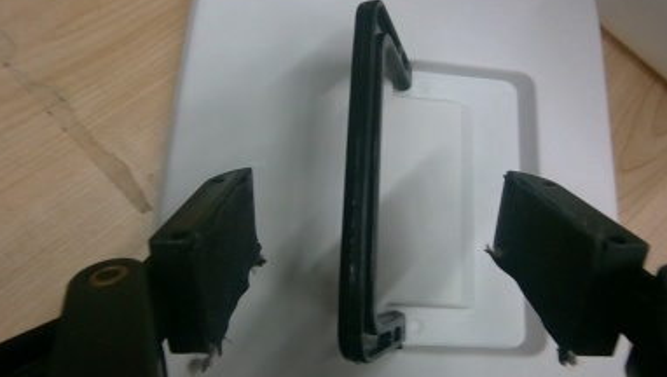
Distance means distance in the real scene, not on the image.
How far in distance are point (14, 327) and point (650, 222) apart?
0.912 feet

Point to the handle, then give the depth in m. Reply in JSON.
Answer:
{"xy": [362, 149], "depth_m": 0.100}

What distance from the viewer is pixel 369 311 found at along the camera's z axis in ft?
0.32

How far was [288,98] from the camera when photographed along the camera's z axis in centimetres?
15.0

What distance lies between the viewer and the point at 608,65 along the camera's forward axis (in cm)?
19.0

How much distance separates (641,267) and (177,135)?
0.14m

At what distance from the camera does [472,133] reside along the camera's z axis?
0.502 feet

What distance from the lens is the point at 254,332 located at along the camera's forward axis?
0.13 meters

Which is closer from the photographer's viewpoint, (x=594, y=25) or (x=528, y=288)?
(x=528, y=288)

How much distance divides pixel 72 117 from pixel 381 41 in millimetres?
143

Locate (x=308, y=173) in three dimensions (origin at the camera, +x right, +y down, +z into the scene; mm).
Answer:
(-9, -6, 144)

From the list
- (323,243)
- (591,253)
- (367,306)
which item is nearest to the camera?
(591,253)

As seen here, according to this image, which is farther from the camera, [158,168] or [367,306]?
[158,168]

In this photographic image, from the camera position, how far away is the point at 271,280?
0.13 metres

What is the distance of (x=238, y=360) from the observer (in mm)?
128

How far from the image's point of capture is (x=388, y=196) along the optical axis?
14.6cm

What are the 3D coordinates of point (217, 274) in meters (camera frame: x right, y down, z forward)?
(-0.023, 0.017, 0.076)

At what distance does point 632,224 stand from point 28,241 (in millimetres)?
266
